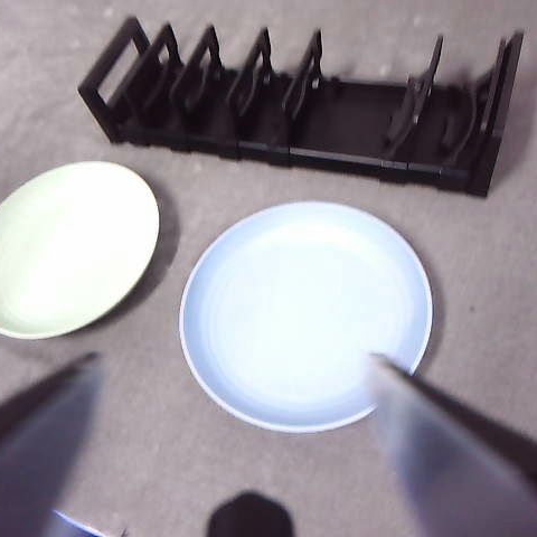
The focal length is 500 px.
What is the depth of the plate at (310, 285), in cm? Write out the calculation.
Real span: about 20.0 cm
Edge pixels: (213, 398), (395, 230)
Apparent span = sqrt((395 - 213)^2 + (398 - 230)^2) = 248 px
Depth = focal length * real span / apparent span = 500 * 20.0 / 248 = 40.3 cm
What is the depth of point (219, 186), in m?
0.514
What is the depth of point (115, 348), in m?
0.449
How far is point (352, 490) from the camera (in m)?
0.351
